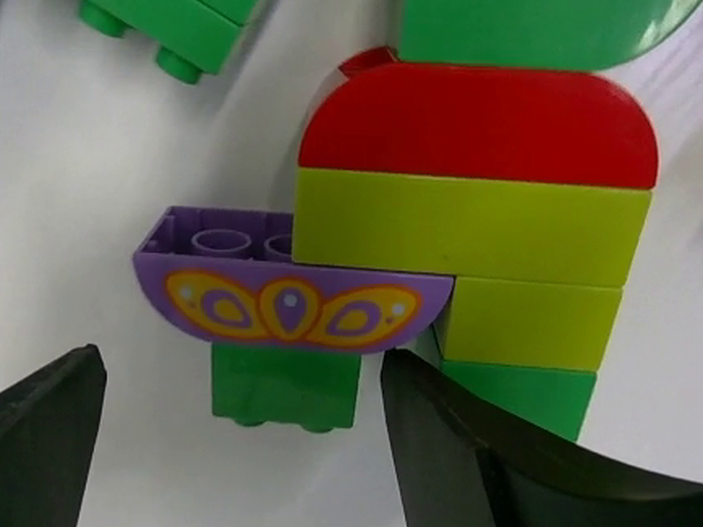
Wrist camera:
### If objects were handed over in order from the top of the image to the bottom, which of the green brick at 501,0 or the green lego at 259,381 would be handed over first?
The green brick

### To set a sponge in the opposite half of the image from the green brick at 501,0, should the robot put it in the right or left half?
Left

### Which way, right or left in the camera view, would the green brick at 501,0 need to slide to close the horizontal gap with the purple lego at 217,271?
Left

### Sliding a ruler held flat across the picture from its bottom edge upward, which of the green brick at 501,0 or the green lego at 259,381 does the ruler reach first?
The green lego

